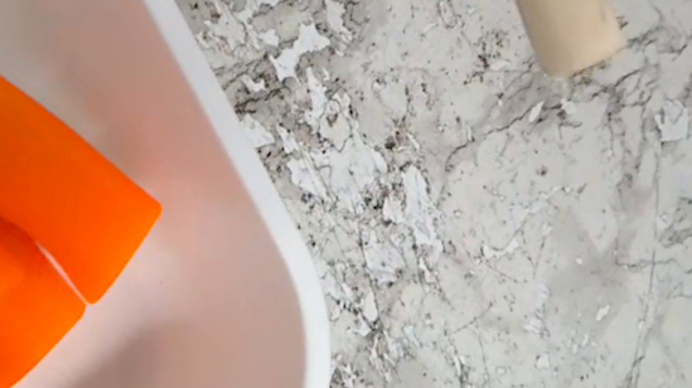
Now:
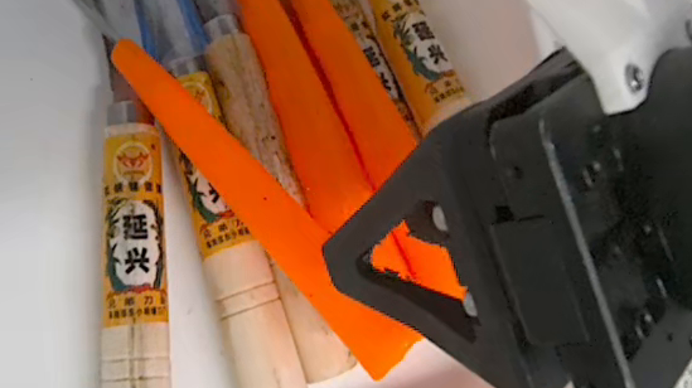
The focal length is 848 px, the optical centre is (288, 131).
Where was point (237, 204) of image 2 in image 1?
out of view
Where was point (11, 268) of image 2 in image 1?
out of view
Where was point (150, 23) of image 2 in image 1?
out of view
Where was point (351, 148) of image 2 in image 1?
out of view
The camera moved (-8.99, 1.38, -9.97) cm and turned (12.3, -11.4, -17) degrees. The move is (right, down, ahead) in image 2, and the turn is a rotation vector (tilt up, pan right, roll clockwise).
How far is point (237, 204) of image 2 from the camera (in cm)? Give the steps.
Same point in image 1: out of view, so can't triangulate
Depth by eye ≈ 29.9 cm
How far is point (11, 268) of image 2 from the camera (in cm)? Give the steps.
Same point in image 1: out of view, so can't triangulate
Depth by eye ≈ 30.1 cm
